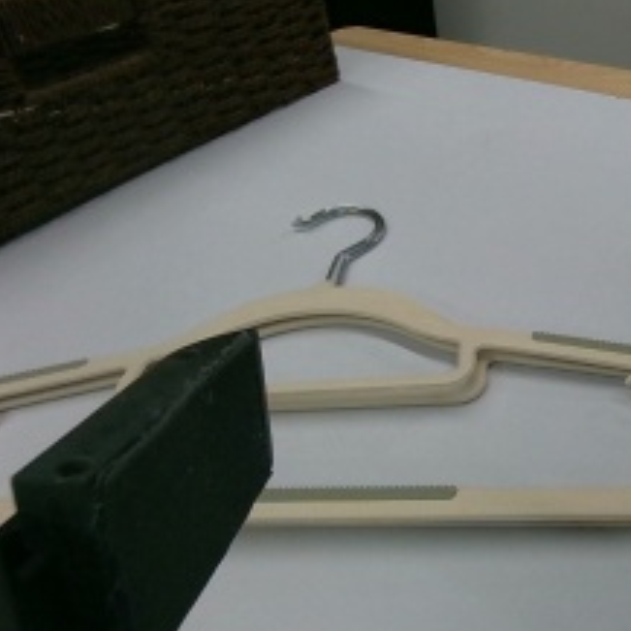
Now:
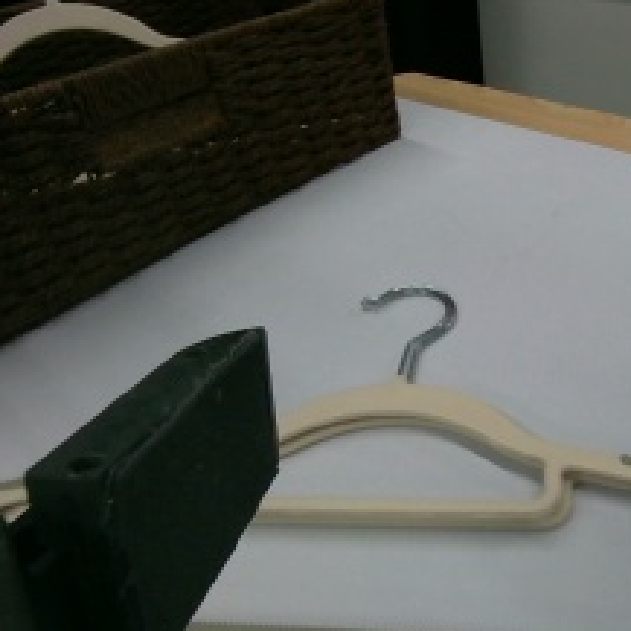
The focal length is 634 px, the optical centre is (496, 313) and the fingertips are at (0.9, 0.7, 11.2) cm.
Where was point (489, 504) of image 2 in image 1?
[404, 380]
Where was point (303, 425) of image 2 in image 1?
[234, 327]
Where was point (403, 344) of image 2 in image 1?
[332, 255]
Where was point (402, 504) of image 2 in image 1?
[323, 385]
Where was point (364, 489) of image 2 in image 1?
[289, 377]
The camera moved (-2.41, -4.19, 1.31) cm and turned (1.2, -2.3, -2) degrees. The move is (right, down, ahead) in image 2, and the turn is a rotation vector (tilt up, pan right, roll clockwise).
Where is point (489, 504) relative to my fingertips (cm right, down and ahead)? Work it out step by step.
In image 1: (404, 380)
Lens distortion: small
With the camera's turn undone = (404, 380) rotated by (-1.2, 2.3, 2) degrees = (427, 390)
Disparity in y = 390 − 504 = -114 px
Pixels from centre = 390 − 313 = 77 px
Depth = (focal length × move down − pixels from centre × move ahead) ÷ disparity = (634 × (-4.19) − 77 × 1.31) ÷ (-114) = (-2656.46 − 100.87) ÷ (-114) = -2757.33 ÷ (-114) = 24.2 cm
Right of the camera = (x − centre x) × depth ÷ focal length = (489 − 496) × 24.2 ÷ 634 = -0.3 cm
Down from the camera = (y − centre y) × depth ÷ focal length = (504 − 313) × 24.2 ÷ 634 = 7.3 cm
From the fingertips = (right, down, depth) − fingertips = (-0.3, 7.3, 24.2) − (0.9, 0.7, 11.2) = (-1.2, 6.6, 13.0) cm
Would the fingertips close on that exact spot? no
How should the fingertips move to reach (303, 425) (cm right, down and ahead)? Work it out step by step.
In image 1: (234, 327)
Lens distortion: small
With the camera's turn undone = (234, 327) rotated by (-1.2, 2.3, 2) degrees = (263, 331)
Disparity in y = 331 − 425 = -94 px
Pixels from centre = 331 − 313 = 18 px
Depth = (focal length × move down − pixels from centre × move ahead) ÷ disparity = (634 × (-4.19) − 18 × 1.31) ÷ (-94) = (-2656.46 − 23.58) ÷ (-94) = -2680.04 ÷ (-94) = 28.5 cm
Right of the camera = (x − centre x) × depth ÷ focal length = (303 − 496) × 28.5 ÷ 634 = -8.7 cm
Down from the camera = (y − centre y) × depth ÷ focal length = (425 − 313) × 28.5 ÷ 634 = 5.0 cm
From the fingertips = (right, down, depth) − fingertips = (-8.7, 5.0, 28.5) − (0.9, 0.7, 11.2) = (-9.6, 4.3, 17.3) cm
Would the fingertips close on that exact spot? no
